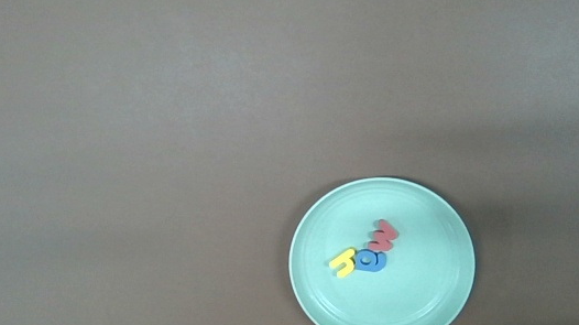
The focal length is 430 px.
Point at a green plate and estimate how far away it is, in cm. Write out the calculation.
Position in the image: (416, 295)
Edges: (293, 285), (470, 239)
Apparent size = √((470 - 293)² + (285 - 239)²) = 183 px
Actual size ≈ 19.7 cm
Depth = focal length × actual size / apparent size = 430 × 19.7 / 183 = 46.3 cm
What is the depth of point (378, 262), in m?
0.48
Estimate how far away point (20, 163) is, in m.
0.52
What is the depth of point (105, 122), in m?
0.49
